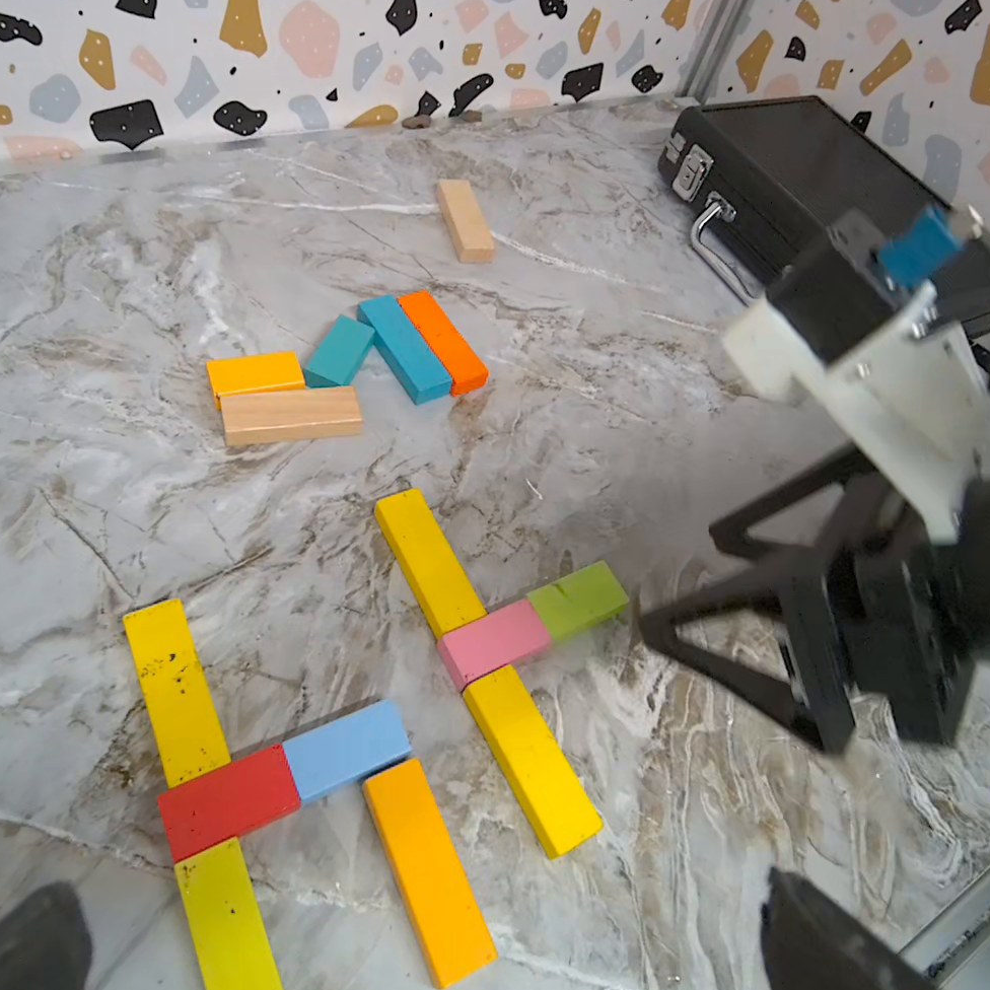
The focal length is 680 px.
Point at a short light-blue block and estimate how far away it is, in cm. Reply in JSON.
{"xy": [362, 740], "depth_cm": 34.2}
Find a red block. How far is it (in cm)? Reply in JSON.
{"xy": [240, 795], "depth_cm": 32.0}
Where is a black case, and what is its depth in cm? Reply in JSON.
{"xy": [781, 157], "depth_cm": 63.0}
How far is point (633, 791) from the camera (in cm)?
37.0
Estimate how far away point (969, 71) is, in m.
0.625
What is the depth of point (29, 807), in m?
0.315
